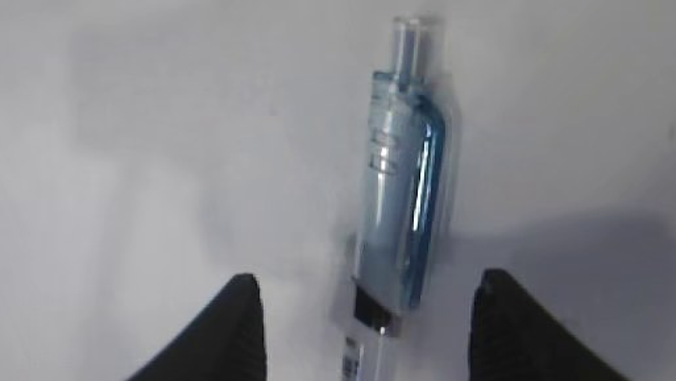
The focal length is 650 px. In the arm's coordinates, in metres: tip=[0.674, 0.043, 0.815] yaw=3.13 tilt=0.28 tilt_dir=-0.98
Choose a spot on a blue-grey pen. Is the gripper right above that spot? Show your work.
Blue-grey pen: at (407, 132)
Where the gripper would land: (370, 271)
Offset right in the picture ≈ 0.007 m
Offset up in the picture ≈ 0.027 m
Picture right, in the arm's axes = (cos(yaw), sin(yaw)) = (cos(3.13), sin(3.13)) = (-1.000, 0.012)
Picture up, in the arm's axes = (-sin(yaw), cos(yaw)) = (-0.012, -1.000)
Move = offset right × picture right + offset up × picture up = 0.007 × (-1.000, 0.012) + 0.027 × (-0.012, -1.000) = (-0.007, -0.027) m
New position = tip + move = (0.674, 0.043) + (-0.007, -0.027) = (0.667, 0.016) m
Length of the move = √((-0.007)² + (-0.027)²) = 0.028 m
Lined up (within 0.02 m)? 0.028 ≥ 0.02, so no
